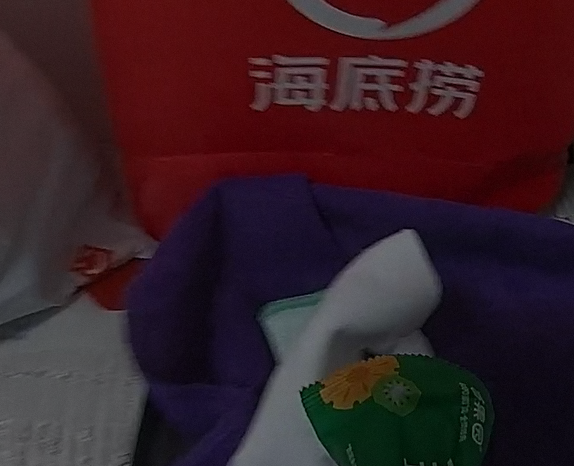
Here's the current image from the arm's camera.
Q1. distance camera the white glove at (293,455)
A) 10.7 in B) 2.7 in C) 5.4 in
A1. C)

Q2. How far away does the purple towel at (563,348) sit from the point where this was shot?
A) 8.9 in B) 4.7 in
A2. A)

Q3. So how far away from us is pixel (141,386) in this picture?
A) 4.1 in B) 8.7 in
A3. B)

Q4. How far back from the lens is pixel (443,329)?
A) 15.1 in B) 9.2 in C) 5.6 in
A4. B)

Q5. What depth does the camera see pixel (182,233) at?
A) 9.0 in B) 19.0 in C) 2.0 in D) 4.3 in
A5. A)

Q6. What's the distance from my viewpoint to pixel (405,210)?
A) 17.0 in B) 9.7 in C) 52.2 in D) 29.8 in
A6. B)

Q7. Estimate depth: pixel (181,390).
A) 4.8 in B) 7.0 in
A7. B)

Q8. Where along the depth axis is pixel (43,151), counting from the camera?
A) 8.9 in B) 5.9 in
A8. A)

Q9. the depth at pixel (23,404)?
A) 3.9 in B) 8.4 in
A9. B)

